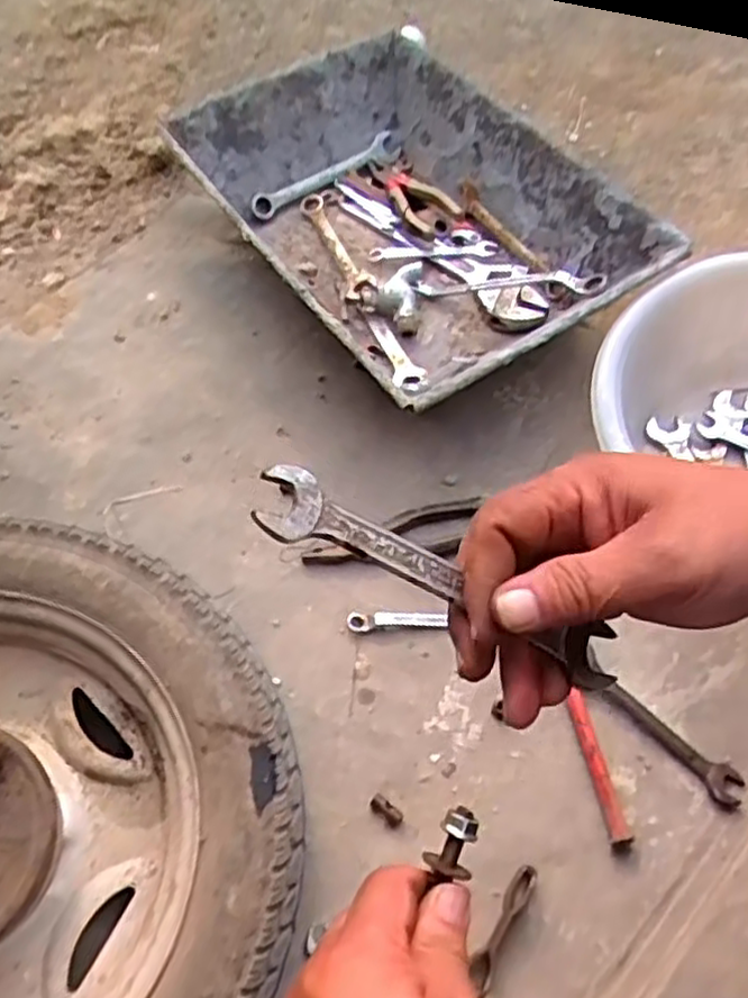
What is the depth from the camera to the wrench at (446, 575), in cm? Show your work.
Opposite edges: (288, 510), (615, 679)
True size parallel to the image plane ≈ 13.9 cm
Size in the image = sqrt((615 - 288)^2 + (679 - 510)^2) = 368 px
Focal length ≈ 790 px
Distance = focal length * true size / size in the image = 790 * 13.9 / 368 = 29.8 cm
